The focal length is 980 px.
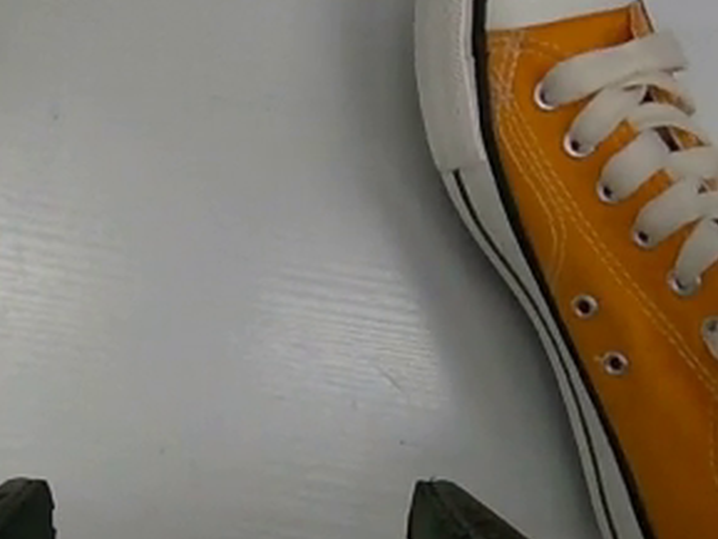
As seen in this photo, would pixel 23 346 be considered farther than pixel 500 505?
No

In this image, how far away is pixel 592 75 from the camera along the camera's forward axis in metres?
0.33

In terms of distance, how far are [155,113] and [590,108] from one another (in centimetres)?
14.5

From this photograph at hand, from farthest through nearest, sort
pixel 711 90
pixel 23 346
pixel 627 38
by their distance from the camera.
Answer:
pixel 711 90 → pixel 627 38 → pixel 23 346

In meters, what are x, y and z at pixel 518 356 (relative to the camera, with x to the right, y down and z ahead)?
(0.059, 0.033, 0.371)

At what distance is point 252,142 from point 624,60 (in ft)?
0.42

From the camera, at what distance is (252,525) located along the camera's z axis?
33.5cm

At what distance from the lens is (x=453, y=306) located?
366 mm

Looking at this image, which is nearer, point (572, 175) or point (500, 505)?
point (572, 175)

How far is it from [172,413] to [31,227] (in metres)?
0.08

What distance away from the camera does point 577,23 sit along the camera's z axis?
343mm

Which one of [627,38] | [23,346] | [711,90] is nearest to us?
[23,346]

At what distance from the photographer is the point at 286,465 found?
0.34 m

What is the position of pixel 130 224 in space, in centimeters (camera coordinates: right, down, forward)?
(-7.9, -1.5, 33.6)

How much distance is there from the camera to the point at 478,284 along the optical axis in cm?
37.0

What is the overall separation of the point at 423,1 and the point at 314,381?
136 mm

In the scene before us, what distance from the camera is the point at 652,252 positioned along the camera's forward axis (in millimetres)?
314

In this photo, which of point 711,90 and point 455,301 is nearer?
point 455,301

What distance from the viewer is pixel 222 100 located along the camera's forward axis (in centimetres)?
35.1

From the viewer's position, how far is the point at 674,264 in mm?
310

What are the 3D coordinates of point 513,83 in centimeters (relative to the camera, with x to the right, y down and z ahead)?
(4.9, -5.9, 33.1)

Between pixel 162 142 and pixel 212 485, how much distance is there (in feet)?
0.40

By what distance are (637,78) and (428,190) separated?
8.0 cm
